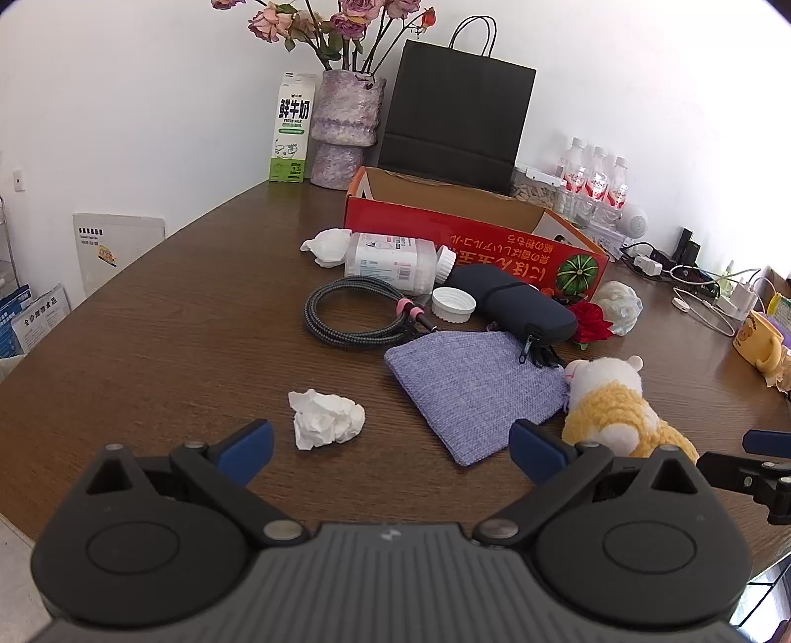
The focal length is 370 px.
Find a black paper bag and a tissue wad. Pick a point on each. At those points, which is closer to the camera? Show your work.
Black paper bag: at (457, 106), depth ≈ 59.5 cm
Tissue wad: at (322, 418), depth ≈ 19.3 cm
Comparison: 19.3 < 59.5
Closer: tissue wad
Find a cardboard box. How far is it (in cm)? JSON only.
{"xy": [484, 226], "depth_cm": 38.8}
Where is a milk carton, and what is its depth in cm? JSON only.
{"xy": [297, 88], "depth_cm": 59.7}
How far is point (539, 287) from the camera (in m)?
0.43
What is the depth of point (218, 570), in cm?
4.4
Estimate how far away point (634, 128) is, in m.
0.65
